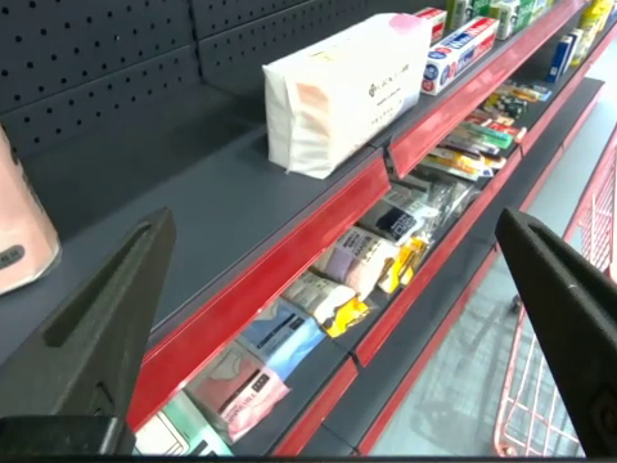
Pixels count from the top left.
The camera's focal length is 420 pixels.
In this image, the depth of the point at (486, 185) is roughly 1.106 m.
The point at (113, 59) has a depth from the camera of 0.522 m.
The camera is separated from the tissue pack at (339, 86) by 0.364 m.
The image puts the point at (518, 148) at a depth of 1.245 m.
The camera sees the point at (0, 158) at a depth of 0.291 m.
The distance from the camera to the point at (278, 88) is 0.373 m.
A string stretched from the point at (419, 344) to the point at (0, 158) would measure 1.131 m.
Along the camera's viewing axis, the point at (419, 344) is 1.213 m out.
